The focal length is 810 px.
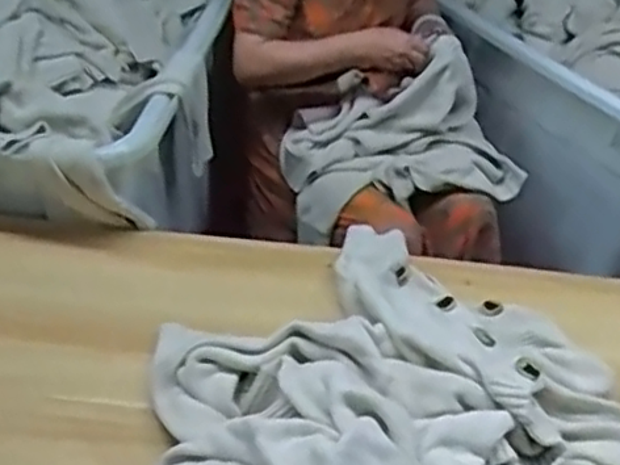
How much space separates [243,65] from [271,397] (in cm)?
80.0

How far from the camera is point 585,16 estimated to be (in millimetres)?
1724

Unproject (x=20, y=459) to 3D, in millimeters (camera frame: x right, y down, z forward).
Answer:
(-286, 224, 797)

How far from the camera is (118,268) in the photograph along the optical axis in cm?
106.0

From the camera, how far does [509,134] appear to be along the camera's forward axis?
1694mm

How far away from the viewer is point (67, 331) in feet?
3.284

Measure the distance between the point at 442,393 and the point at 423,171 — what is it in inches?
26.98

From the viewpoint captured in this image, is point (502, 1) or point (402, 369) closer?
point (402, 369)

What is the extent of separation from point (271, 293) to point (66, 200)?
0.310 metres

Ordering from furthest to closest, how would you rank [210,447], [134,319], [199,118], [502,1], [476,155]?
[502,1]
[476,155]
[199,118]
[134,319]
[210,447]

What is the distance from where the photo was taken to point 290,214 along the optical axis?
1.555 meters

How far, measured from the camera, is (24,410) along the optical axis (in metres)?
0.839

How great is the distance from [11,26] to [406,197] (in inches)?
28.38

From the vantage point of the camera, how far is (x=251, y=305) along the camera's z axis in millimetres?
1090

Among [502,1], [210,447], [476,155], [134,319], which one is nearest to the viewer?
[210,447]

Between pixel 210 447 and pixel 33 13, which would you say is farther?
pixel 33 13

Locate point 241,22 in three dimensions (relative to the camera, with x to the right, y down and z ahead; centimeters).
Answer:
(-12.7, -38.4, 149.2)

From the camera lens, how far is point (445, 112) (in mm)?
1454

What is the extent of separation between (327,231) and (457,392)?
711mm

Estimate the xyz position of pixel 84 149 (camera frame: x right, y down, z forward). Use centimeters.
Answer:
(-29.3, -10.8, 105.3)

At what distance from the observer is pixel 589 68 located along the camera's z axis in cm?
166.6

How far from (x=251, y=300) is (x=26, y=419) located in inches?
13.84

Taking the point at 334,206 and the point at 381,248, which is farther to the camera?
the point at 334,206
